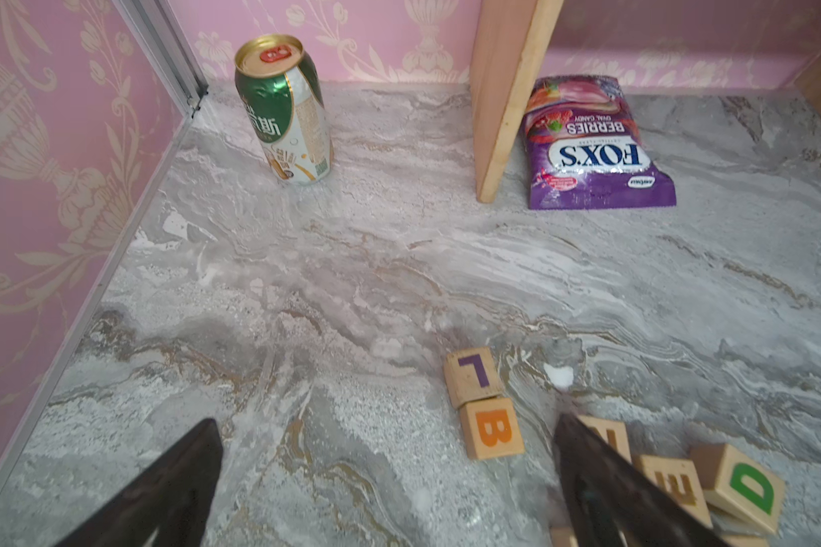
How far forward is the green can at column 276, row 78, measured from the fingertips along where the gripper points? 21.5 cm
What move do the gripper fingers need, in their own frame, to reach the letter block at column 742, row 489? Right by 19.9 cm; down by 11.4 cm; forward by 4.8 cm
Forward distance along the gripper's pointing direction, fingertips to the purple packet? 24.8 cm
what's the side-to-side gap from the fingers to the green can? Left by 8.3 cm
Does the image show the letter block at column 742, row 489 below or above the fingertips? Below
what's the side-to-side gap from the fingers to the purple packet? Right by 18.9 cm
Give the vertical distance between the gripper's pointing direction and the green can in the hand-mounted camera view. Up by 7.5 cm
